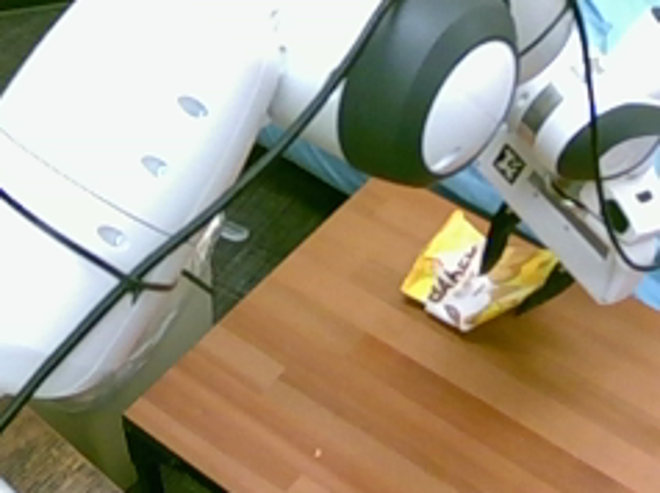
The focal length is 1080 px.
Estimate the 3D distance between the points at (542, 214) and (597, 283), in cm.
8.5
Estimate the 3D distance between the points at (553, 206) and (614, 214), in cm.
8.2
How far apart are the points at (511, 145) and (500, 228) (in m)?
0.093
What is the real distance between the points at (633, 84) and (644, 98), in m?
0.015
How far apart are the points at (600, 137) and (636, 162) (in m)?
0.064
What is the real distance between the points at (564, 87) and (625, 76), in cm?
4.9
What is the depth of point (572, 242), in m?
1.008
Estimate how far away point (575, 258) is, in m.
1.010
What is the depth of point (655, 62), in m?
0.853
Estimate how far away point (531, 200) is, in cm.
103.8
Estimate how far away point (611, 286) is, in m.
0.981
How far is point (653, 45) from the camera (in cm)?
85.7
